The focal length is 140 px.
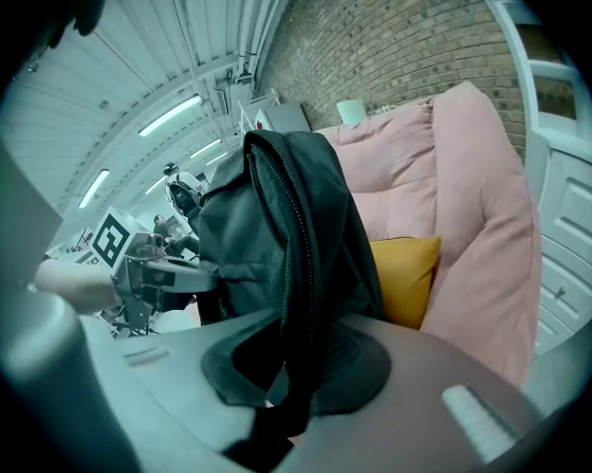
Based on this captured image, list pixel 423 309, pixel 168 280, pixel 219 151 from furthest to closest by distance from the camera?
1. pixel 219 151
2. pixel 423 309
3. pixel 168 280

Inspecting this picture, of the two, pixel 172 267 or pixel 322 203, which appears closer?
pixel 322 203

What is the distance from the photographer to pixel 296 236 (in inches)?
3.32

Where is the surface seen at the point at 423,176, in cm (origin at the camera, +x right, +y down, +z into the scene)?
(27.6, -13.0, 23.5)

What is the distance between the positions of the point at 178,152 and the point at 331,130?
17.275ft

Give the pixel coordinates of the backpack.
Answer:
[279, 222]

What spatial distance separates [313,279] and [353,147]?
38.1 centimetres

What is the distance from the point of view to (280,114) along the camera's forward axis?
4.816ft

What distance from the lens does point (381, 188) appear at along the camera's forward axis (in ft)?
1.08

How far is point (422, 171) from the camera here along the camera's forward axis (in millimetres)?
234

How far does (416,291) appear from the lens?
0.18 meters

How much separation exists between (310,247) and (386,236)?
32.0cm

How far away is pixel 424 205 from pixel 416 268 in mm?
149

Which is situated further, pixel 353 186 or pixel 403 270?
pixel 353 186

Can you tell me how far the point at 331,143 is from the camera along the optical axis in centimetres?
36.7

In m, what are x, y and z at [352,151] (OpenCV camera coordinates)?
(0.148, -0.225, 0.330)

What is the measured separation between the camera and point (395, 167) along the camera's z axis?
0.28 meters

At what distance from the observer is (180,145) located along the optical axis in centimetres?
308.5
